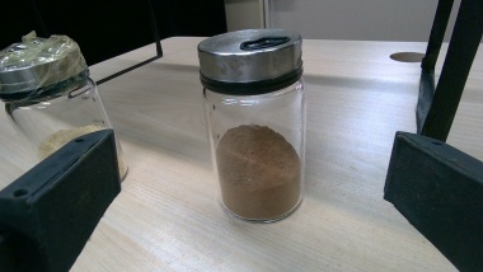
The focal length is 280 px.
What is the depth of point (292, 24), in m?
1.721
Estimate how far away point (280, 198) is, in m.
0.166
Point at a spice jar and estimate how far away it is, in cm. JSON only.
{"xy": [249, 59], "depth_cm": 12.6}
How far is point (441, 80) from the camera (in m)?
0.159
